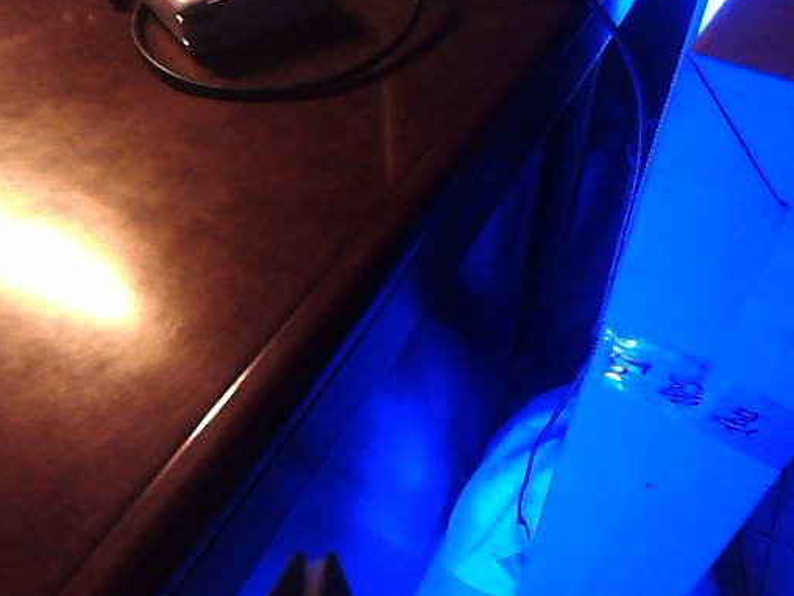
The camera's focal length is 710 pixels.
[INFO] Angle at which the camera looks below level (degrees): 47
